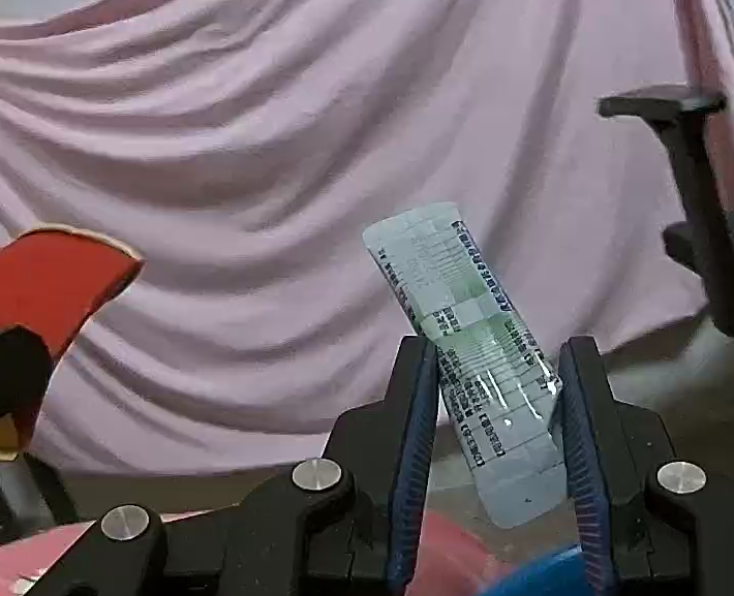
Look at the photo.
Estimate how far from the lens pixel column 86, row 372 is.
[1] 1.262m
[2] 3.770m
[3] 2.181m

1

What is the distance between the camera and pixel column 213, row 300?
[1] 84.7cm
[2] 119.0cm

2

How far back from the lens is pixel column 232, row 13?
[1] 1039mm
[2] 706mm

1

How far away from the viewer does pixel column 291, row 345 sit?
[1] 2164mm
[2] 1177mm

2

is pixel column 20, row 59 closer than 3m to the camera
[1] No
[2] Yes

2

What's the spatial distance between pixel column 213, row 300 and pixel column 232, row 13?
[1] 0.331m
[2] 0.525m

2

